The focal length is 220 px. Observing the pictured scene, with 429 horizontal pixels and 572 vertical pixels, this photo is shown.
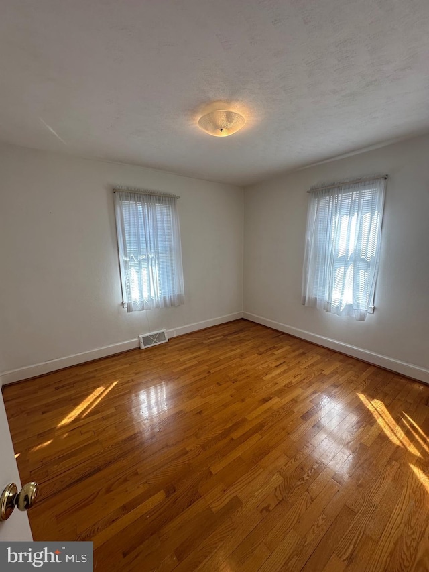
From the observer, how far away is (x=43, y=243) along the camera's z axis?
2.40 meters

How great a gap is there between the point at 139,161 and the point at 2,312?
7.37ft

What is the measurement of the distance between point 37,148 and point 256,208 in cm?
300

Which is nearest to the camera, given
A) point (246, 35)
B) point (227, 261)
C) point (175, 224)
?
point (246, 35)

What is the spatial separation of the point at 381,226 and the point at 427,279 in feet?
2.28

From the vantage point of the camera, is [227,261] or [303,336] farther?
[227,261]

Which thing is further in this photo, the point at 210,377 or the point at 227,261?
the point at 227,261

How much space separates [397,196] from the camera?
7.54 ft

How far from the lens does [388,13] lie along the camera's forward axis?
98 cm

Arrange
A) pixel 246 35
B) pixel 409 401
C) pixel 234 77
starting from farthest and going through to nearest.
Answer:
1. pixel 409 401
2. pixel 234 77
3. pixel 246 35

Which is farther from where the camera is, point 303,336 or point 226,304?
point 226,304

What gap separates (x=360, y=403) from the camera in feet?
6.64

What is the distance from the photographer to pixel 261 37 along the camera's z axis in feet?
3.59

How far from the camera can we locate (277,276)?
144 inches

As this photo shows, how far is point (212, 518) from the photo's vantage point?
119 centimetres

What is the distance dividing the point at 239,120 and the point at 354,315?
8.11 feet

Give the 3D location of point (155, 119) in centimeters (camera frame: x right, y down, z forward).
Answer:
(-47, -134, 178)

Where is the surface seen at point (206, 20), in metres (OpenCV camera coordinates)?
(-0.04, -1.21, 1.00)

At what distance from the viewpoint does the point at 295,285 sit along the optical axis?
11.2ft

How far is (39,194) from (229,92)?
216cm

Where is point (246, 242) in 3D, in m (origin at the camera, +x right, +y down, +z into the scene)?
(0.60, -0.82, 4.13)

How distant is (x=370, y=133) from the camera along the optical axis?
82.4 inches

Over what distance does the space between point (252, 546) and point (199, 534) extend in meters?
0.27
